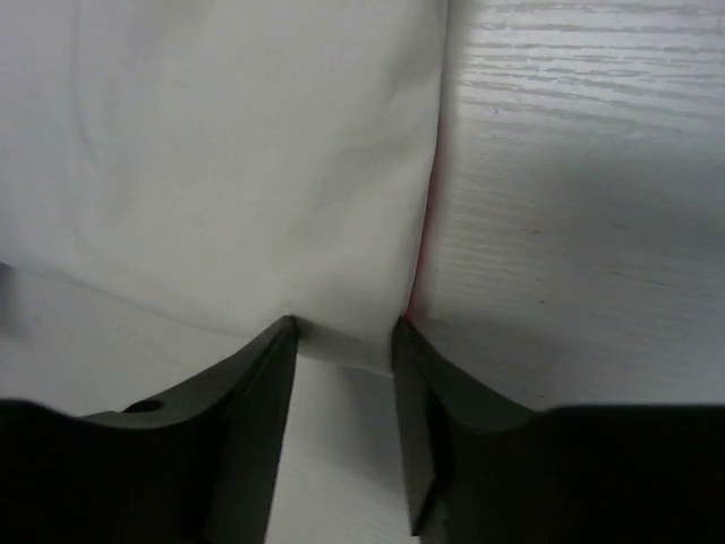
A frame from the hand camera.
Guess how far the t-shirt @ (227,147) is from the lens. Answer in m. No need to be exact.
The camera is 0.16 meters from the t-shirt @ (227,147).
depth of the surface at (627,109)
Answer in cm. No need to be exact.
Estimated at 11 centimeters.
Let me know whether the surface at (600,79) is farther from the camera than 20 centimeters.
No
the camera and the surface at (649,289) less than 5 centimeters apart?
No
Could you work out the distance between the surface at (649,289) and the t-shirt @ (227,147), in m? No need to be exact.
It comes to 0.14 meters.
